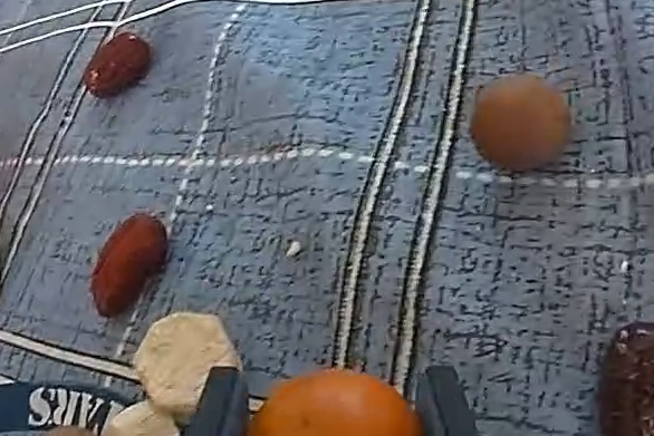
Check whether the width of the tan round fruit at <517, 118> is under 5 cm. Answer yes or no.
Yes.
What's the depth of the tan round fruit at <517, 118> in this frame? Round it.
About 16 cm.
